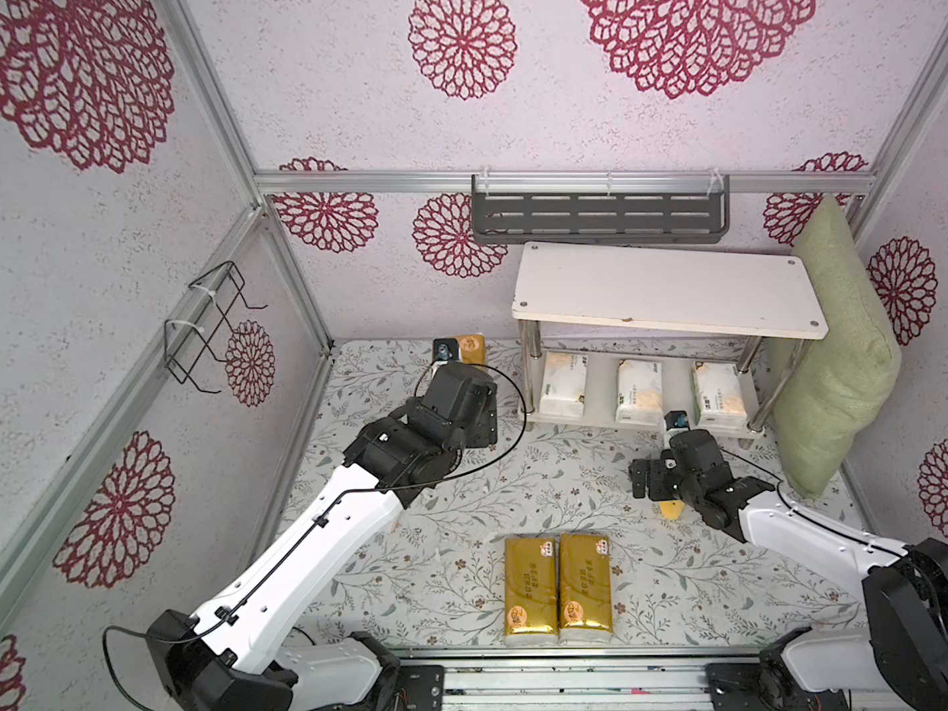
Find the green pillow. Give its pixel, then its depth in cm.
(832, 385), 77.6 cm
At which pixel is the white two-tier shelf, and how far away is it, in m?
(760, 296), 0.826 m
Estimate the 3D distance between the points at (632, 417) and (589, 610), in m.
0.373
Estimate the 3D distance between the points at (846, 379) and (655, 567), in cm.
44.3
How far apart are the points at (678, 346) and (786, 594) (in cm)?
60.4
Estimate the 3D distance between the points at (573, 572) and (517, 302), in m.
0.451
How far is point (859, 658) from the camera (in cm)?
52.4
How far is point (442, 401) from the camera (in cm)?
52.6
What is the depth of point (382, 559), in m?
0.896
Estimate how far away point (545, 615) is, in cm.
76.2
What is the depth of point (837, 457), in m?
0.901
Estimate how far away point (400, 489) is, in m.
0.476
